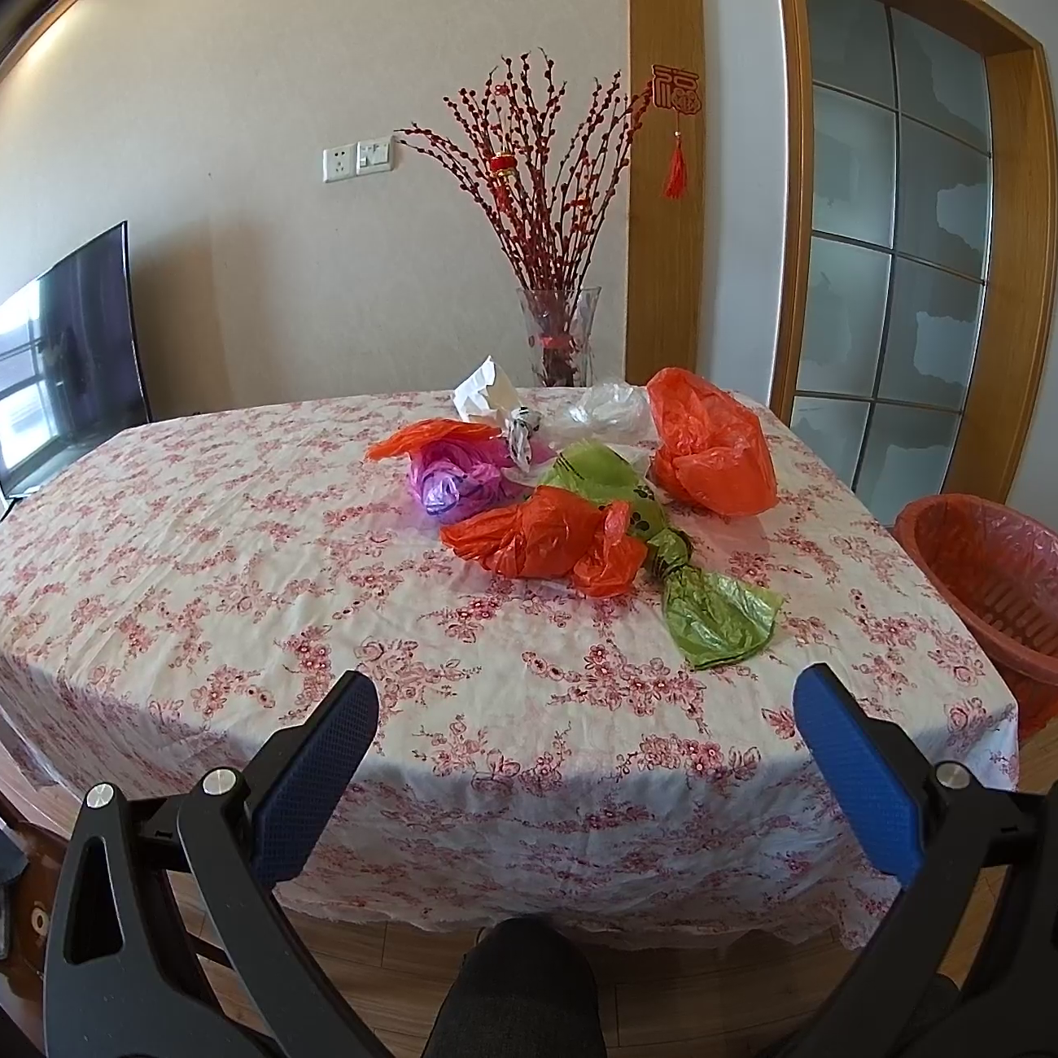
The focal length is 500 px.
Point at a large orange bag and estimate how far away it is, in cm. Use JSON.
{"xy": [713, 461], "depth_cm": 34.2}
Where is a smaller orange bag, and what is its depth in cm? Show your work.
Position in the image: (555, 534)
Edges: (468, 519), (645, 556)
Apparent span = √((645 - 468)² + (556 - 519)²) = 181 px
Real span ≈ 11.2 cm
Depth = focal length · real span / apparent span = 500 · 11.2 / 181 = 30.9 cm
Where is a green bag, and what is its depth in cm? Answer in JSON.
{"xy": [718, 618], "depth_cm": 27.9}
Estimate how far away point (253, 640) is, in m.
0.252
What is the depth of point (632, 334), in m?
1.044
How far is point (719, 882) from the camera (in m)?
0.294
